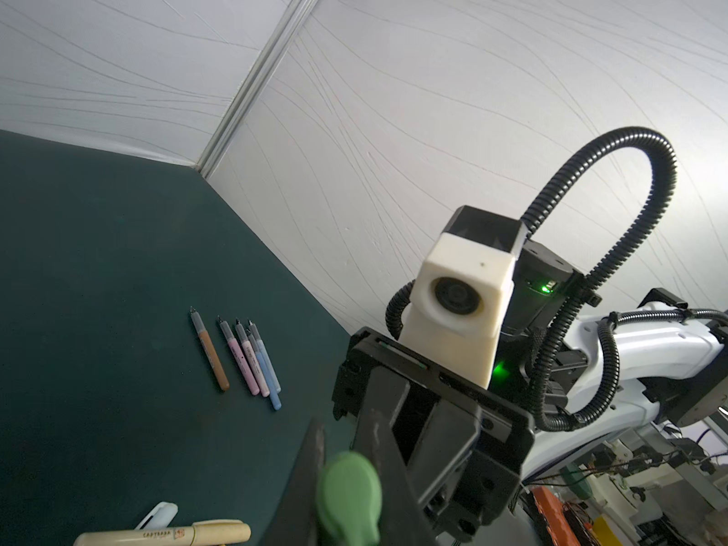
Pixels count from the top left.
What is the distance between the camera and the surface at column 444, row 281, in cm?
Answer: 13
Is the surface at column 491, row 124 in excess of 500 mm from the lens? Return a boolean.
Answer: true
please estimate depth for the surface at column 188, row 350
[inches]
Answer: 15
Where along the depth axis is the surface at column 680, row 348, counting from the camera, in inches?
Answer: 13
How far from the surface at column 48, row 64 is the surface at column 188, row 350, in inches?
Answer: 17
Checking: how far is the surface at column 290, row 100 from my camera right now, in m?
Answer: 0.71
